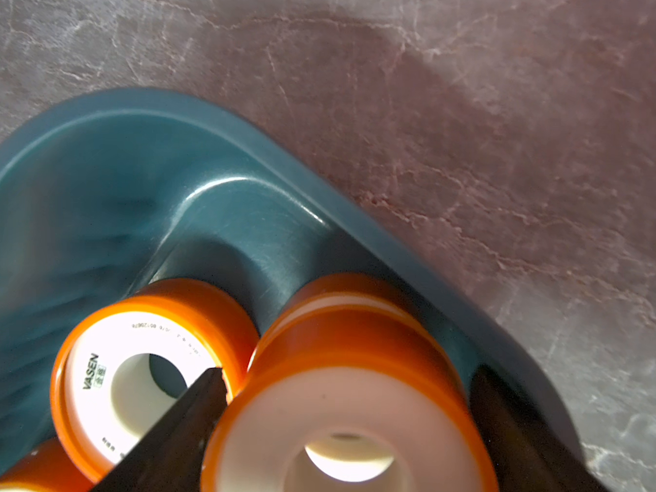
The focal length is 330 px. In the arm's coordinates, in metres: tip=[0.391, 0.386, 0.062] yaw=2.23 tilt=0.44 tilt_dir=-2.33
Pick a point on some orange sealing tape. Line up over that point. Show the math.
Orange sealing tape: at (278, 420)
Spot straight below the gripper: (354, 325)
Gap right in the image ≈ -0.014 m
Gap up in the image ≈ 0.005 m, ignoring height (the point only appears below the landing spot because of the viewpoint)
Image right, in the arm's axes = (cos(yaw), sin(yaw)) = (cos(2.23), sin(2.23)) = (-0.612, 0.790)
Image up, in the arm's axes = (-sin(yaw), cos(yaw)) = (-0.790, -0.612)
Move = gap right * image right + gap up * image up = -0.014 * (-0.612, 0.790) + 0.005 * (-0.790, -0.612) = (0.005, -0.014) m
Goal = tip + move = (0.391, 0.386) + (0.005, -0.014) = (0.396, 0.372) m
Distance to move = sqrt(0.005^2 + (-0.014)^2) = 0.015 m
Lined up already (within 0.02 m)? 0.015 < 0.02, so yes
